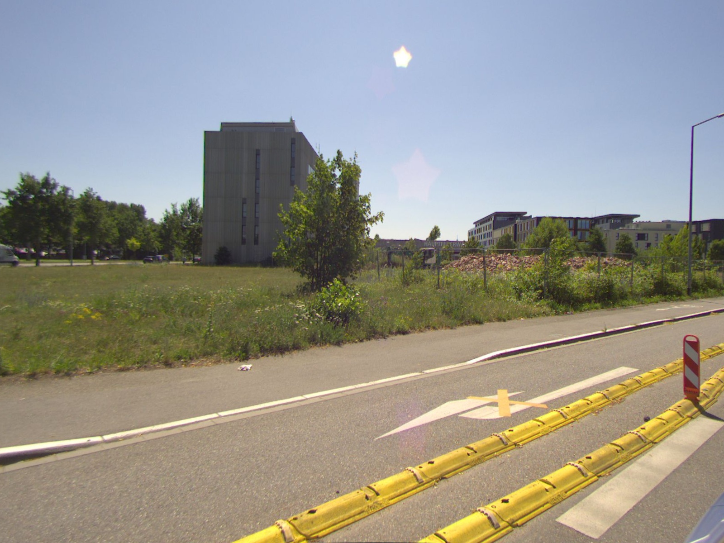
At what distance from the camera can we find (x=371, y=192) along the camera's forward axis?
1702 centimetres

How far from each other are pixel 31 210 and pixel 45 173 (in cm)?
441

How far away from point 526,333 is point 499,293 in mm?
6679

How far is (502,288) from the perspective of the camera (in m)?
16.5

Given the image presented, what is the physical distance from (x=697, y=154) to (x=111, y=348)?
1020 inches

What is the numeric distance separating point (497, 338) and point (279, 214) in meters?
10.6

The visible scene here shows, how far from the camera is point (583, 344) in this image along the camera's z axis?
867 centimetres

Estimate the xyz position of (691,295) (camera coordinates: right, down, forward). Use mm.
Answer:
(16021, 1120, 21247)

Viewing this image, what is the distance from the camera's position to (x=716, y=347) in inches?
310

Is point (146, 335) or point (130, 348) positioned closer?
point (130, 348)

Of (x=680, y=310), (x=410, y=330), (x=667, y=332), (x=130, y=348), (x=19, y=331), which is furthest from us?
(x=680, y=310)

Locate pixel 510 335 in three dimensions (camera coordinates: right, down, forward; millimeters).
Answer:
(3052, 1250, 9125)

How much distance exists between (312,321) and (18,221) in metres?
57.5

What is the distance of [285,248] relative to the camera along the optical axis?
663 inches

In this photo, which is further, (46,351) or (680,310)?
(680,310)

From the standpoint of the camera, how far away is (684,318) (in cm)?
1358

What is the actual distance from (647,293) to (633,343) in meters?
12.3

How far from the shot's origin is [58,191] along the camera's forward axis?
53512 millimetres

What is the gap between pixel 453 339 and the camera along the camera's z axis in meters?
8.60

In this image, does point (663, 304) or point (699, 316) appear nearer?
point (699, 316)

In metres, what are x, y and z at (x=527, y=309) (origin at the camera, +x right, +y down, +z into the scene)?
(4.66, 1.03, 12.48)

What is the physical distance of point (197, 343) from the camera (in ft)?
23.7

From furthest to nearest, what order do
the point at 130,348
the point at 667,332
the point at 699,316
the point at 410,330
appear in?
the point at 699,316
the point at 667,332
the point at 410,330
the point at 130,348
